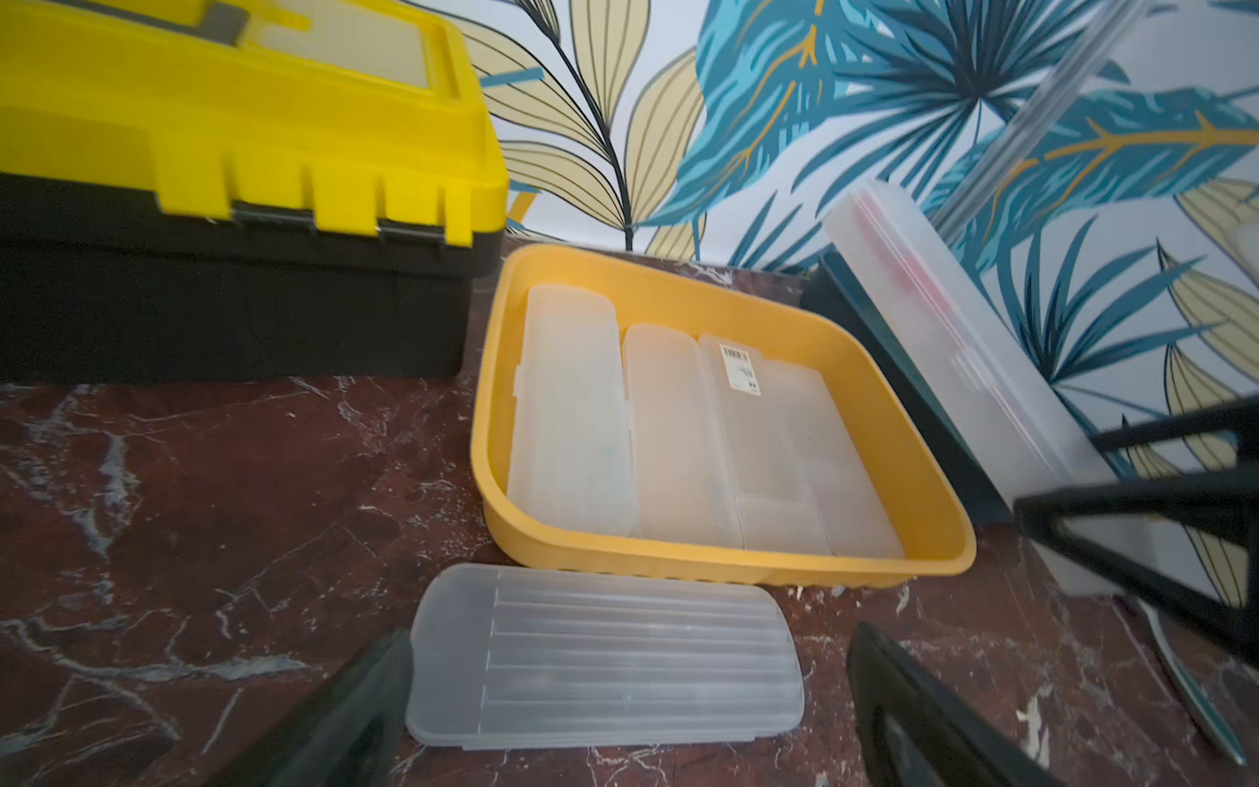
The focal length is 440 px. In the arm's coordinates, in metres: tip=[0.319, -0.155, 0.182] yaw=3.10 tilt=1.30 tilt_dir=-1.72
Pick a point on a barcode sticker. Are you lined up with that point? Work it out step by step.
Barcode sticker: pixel (739, 368)
Going straight down, the gripper lands at: (497, 771)
Offset right in the image ≈ 0.158 m
Offset up in the image ≈ 0.281 m
Image right, in the arm's axes = (cos(yaw), sin(yaw)) = (cos(3.10), sin(3.10)) = (-0.999, 0.042)
Image up, in the arm's axes = (-sin(yaw), cos(yaw)) = (-0.042, -0.999)
Move = offset right × image right + offset up × image up = 0.158 × (-0.999, 0.042) + 0.281 × (-0.042, -0.999) = (-0.170, -0.274) m
Goal = tip + move = (0.319, -0.155) + (-0.170, -0.274) = (0.149, -0.429) m
Length of the move = √((-0.170)² + (-0.274)²) = 0.322 m
Lined up (within 0.02 m)? 0.322 ≥ 0.02, so no
